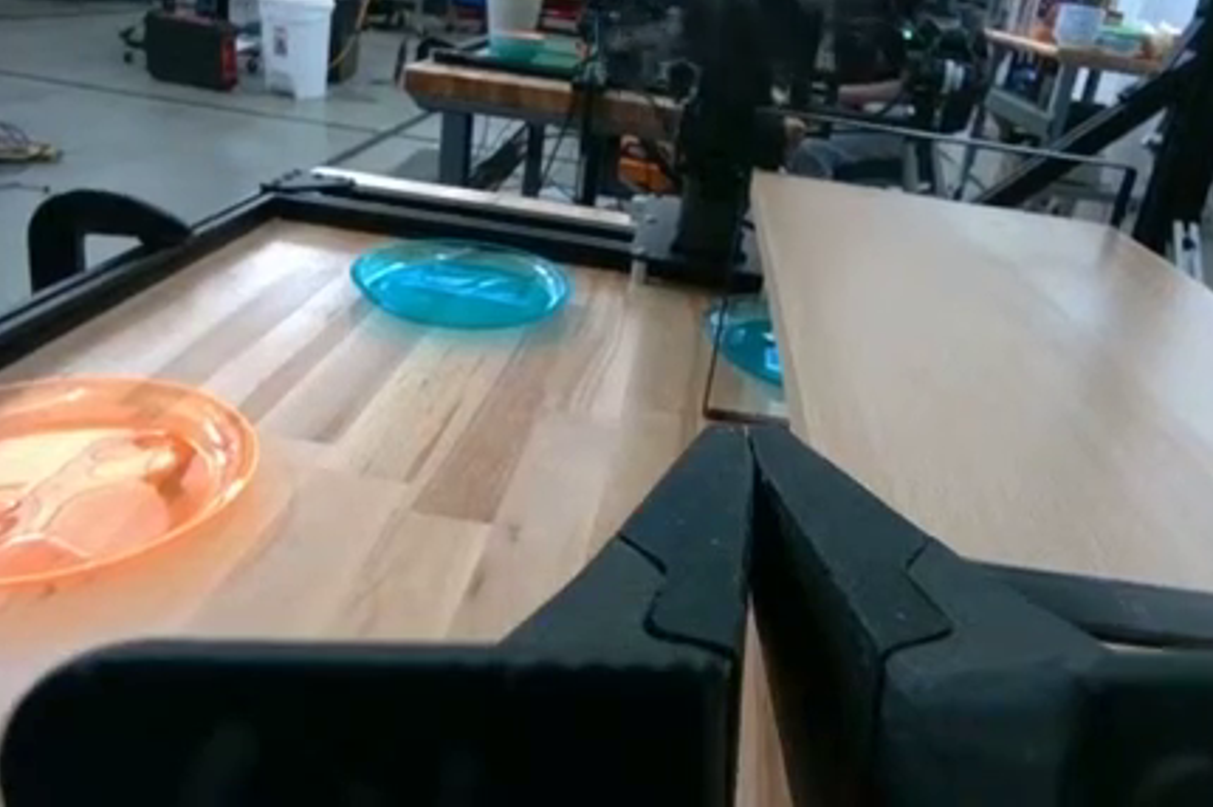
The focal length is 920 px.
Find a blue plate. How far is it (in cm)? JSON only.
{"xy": [449, 283], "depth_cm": 67.8}
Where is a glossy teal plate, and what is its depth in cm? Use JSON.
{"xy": [743, 337], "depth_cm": 65.3}
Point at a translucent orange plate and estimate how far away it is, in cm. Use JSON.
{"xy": [23, 483], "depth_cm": 39.4}
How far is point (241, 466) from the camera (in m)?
0.426
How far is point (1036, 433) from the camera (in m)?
0.244
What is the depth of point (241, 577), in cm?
36.0
